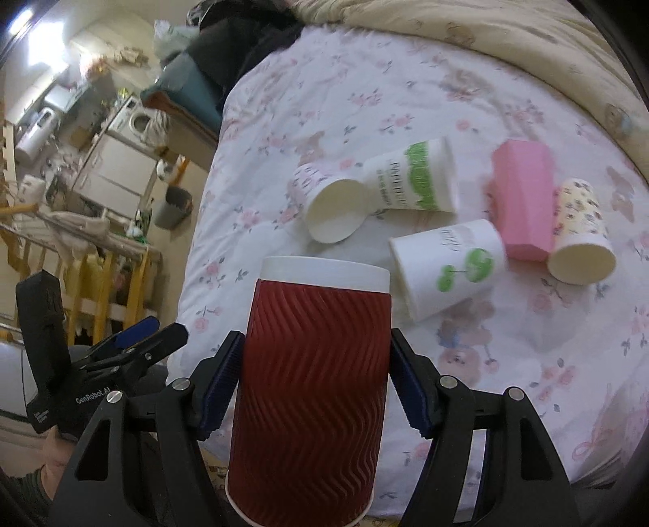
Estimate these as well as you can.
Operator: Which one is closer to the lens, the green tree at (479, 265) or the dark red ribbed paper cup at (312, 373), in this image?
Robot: the dark red ribbed paper cup
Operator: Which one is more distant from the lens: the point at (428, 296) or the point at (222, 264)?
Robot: the point at (222, 264)
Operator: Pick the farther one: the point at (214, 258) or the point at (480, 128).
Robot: the point at (214, 258)
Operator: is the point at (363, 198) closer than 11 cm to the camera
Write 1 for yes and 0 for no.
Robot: 0
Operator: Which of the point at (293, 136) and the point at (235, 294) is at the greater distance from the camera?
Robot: the point at (293, 136)
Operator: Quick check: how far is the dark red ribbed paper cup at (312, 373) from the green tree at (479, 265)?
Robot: around 13.5 cm
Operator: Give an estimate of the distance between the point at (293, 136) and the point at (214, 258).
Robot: around 22.5 cm
